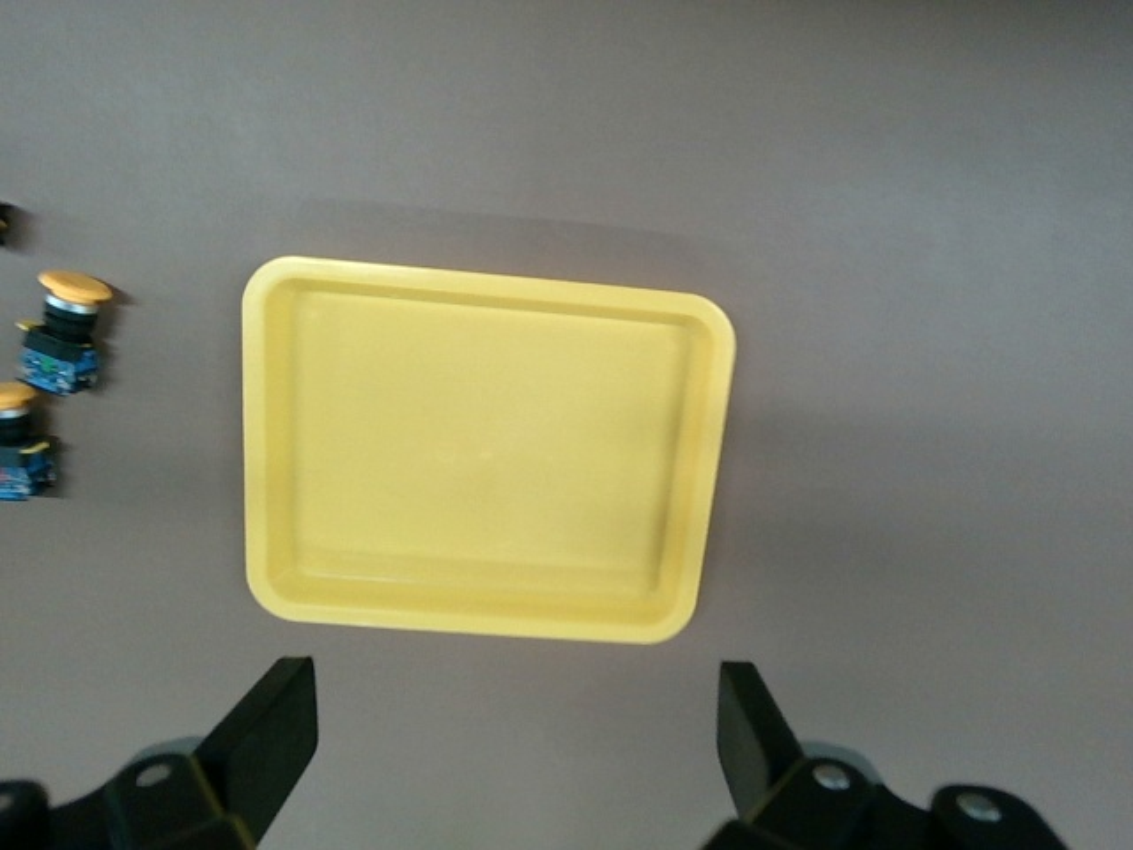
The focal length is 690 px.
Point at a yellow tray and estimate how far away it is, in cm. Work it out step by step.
Location: (268, 445)
Edges: (243, 434), (715, 475)
Size in pixels = sqrt((715 - 243)^2 + (475 - 434)^2) = 474 px
Real size ≈ 33.8 cm
Depth = focal length * real size / size in pixels = 690 * 33.8 / 474 = 49.2 cm
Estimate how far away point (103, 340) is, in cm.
48.3
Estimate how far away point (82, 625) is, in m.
0.530
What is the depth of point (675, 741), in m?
0.574
